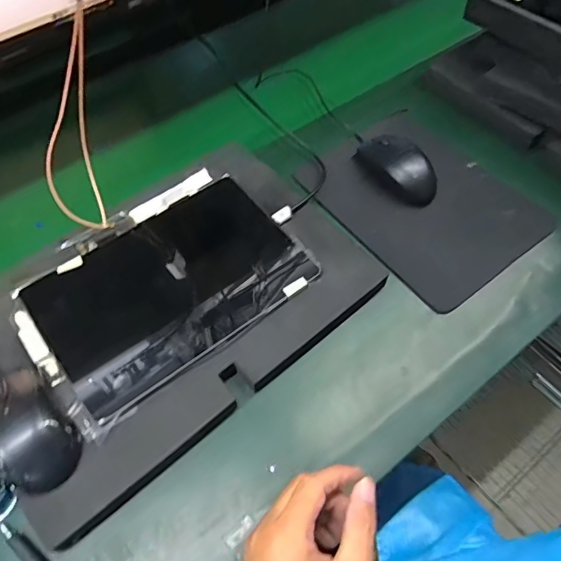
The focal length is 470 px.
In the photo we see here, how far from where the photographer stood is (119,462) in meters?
0.392

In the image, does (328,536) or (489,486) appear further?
(489,486)

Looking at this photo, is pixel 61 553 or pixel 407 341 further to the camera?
pixel 407 341

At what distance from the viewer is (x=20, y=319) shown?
1.477 feet

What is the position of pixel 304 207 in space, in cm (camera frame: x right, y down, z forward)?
(2.6, -8.2, 53.6)

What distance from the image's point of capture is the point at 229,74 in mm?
974

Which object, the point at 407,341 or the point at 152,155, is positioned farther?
the point at 152,155

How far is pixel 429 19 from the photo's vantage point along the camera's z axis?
132.7 centimetres

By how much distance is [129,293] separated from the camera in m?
0.806

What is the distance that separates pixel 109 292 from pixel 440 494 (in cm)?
58.4

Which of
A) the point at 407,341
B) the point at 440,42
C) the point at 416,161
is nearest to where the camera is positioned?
the point at 407,341

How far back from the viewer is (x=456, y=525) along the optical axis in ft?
1.824

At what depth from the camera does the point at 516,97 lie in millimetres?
615

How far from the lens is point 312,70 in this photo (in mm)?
1537

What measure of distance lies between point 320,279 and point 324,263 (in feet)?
0.064

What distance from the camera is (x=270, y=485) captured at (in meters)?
0.411

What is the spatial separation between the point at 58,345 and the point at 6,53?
0.432 m

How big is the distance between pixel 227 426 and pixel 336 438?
0.336ft

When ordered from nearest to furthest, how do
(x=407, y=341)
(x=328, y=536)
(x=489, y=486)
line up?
(x=328, y=536) < (x=407, y=341) < (x=489, y=486)

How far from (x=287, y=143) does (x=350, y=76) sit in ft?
3.496

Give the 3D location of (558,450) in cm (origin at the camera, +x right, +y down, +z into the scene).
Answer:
(57.5, 35.2, 97.7)

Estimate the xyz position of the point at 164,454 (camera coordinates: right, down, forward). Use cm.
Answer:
(-10.1, 15.2, 40.8)

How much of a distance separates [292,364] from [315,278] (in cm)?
9.0
